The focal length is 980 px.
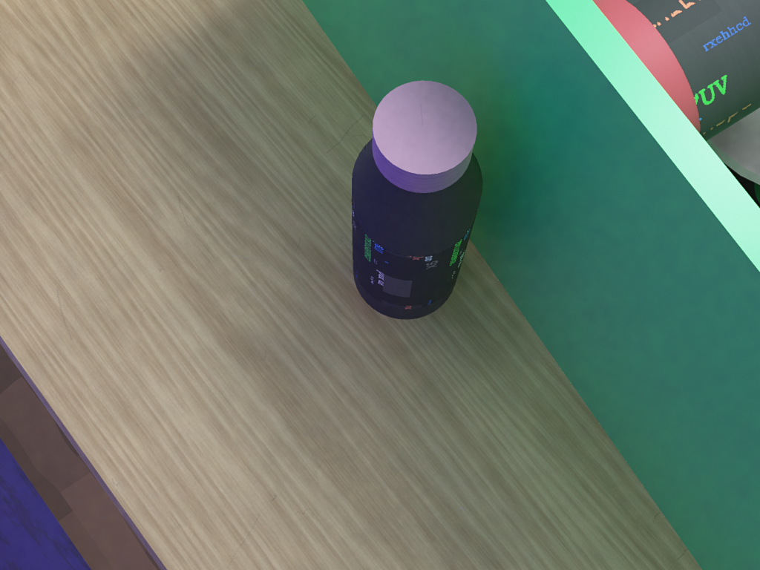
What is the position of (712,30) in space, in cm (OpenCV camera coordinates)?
(9.7, -7.4, 28.7)

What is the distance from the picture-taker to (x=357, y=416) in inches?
15.08

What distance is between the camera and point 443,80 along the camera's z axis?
1.107 feet

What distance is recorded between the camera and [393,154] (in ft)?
0.918

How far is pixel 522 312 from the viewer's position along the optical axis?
15.61 inches

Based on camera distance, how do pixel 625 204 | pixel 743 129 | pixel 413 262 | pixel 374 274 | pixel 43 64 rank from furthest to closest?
1. pixel 43 64
2. pixel 743 129
3. pixel 374 274
4. pixel 413 262
5. pixel 625 204

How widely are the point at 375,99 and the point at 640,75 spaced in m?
0.195

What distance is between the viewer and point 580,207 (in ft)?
0.961

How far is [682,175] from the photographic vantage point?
0.760 feet

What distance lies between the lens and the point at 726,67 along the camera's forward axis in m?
0.290

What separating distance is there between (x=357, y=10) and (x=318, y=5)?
1.94 inches

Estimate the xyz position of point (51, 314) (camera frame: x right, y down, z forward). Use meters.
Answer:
(-0.131, 0.012, 0.393)

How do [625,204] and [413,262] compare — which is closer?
[625,204]

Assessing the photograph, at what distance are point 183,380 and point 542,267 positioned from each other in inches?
5.77

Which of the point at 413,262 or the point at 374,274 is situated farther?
the point at 374,274

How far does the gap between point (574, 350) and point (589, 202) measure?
0.094 metres

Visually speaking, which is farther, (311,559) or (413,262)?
(311,559)

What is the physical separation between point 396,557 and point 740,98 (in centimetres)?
20.1

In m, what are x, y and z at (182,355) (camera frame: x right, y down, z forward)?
(-0.078, 0.028, 0.389)

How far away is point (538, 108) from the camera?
28.2 cm

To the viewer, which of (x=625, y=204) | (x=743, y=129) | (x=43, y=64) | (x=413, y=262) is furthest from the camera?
(x=43, y=64)

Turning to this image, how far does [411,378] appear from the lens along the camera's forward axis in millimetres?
388

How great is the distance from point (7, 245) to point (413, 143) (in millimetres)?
204
